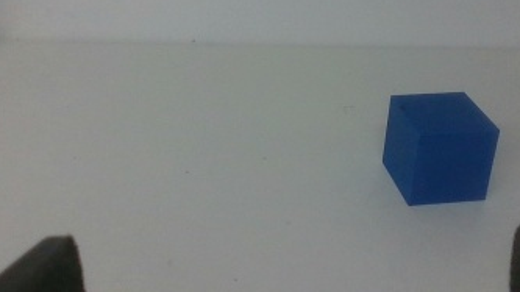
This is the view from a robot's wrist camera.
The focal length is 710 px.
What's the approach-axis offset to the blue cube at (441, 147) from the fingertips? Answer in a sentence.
The forward distance from the fingertips along the gripper's axis to the blue cube at (441, 147) is 28.3 cm.

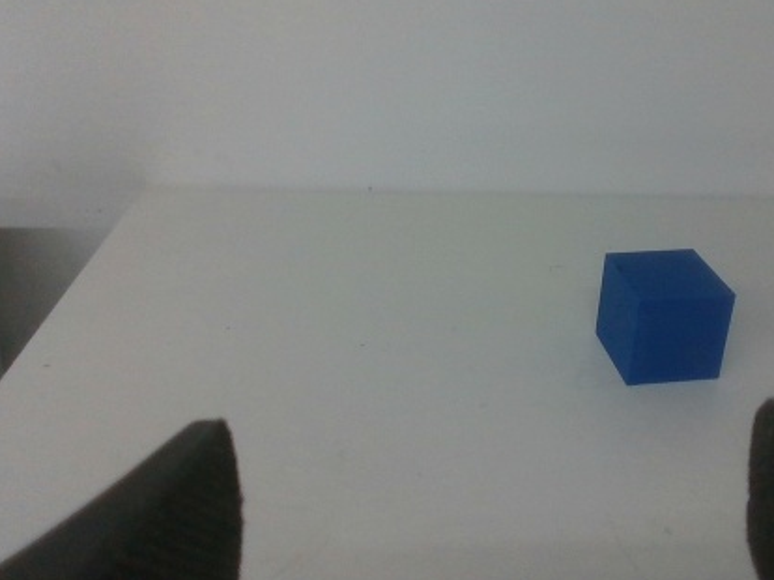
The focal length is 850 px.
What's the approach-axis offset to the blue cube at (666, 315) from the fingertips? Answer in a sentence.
The forward distance from the fingertips along the gripper's axis to the blue cube at (666, 315) is 28.3 cm.

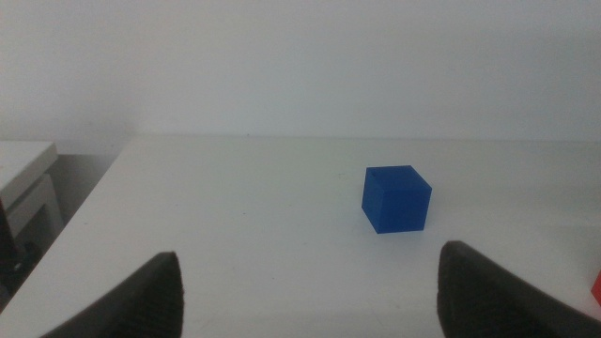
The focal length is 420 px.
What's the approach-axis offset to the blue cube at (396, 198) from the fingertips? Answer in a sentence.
The forward distance from the fingertips along the gripper's axis to the blue cube at (396, 198) is 28.4 cm.

